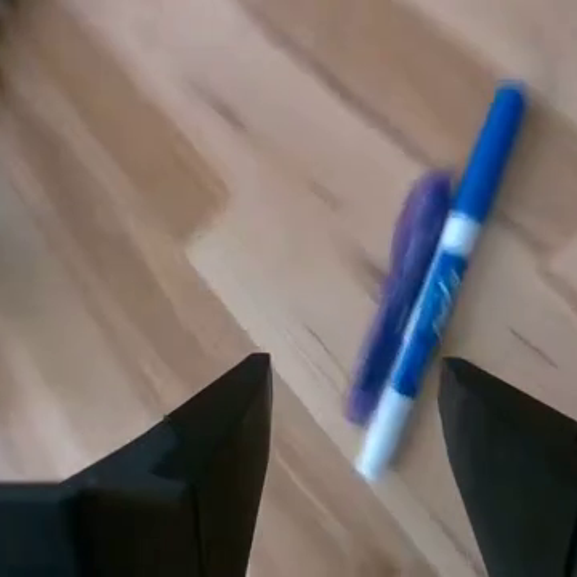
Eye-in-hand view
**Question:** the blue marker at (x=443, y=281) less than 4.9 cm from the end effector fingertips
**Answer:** No.

